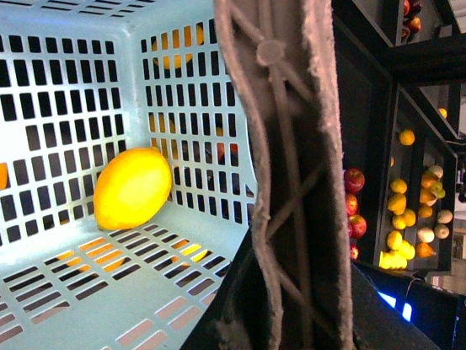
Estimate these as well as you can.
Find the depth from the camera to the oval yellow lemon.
31.0 centimeters.
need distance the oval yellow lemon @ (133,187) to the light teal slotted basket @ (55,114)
9.2 centimeters.
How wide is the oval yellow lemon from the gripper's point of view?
7.0 centimeters.
